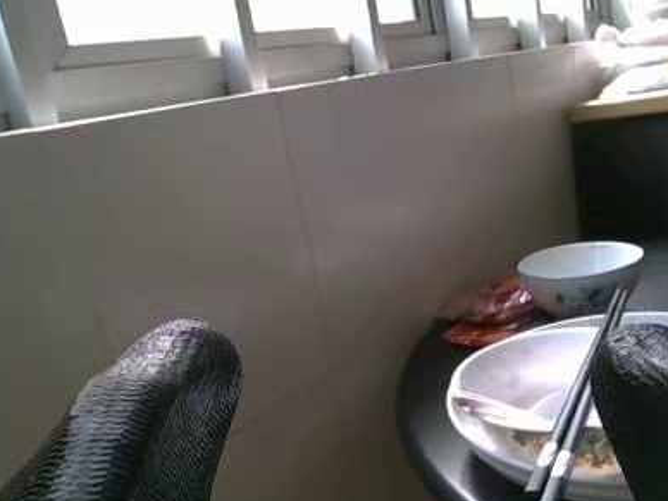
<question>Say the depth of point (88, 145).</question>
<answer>Estimated at 41.7 cm.</answer>
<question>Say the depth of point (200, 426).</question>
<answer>Estimated at 8.4 cm.</answer>
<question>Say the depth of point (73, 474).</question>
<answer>Estimated at 6.4 cm.</answer>
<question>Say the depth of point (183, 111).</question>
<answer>Estimated at 46.6 cm.</answer>
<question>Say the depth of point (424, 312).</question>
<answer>Estimated at 67.5 cm.</answer>
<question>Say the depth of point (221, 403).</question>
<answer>Estimated at 9.4 cm.</answer>
